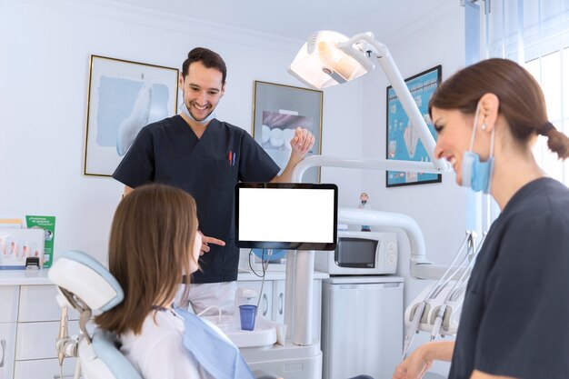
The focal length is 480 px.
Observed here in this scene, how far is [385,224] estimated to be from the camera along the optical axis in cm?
143

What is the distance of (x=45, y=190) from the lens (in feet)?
9.02

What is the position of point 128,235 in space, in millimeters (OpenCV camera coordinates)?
(-314, 93, 968)

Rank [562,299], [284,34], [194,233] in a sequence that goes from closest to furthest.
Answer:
[562,299] → [194,233] → [284,34]

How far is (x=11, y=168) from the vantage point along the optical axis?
2686 mm

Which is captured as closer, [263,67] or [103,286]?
[103,286]

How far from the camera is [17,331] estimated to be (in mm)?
2270

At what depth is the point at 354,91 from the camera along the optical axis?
144 inches

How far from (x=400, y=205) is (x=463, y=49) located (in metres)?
1.04

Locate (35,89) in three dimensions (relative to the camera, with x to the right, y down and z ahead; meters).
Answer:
(-1.42, -0.57, 2.75)

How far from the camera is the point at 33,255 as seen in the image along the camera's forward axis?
8.58 feet

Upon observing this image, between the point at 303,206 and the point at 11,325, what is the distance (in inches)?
69.6

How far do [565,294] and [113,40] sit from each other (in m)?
2.89

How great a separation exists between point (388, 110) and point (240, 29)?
1.14 metres

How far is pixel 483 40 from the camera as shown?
8.43 ft

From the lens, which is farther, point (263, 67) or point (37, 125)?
point (263, 67)

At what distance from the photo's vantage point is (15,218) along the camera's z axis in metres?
2.67

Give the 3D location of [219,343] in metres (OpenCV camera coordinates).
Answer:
(-0.14, 0.33, 1.03)

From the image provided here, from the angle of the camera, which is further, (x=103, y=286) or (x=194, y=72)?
(x=194, y=72)

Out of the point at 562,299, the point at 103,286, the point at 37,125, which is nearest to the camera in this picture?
the point at 562,299

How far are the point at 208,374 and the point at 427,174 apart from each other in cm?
223

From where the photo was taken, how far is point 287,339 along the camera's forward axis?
4.66 feet

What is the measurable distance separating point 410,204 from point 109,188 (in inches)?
73.7
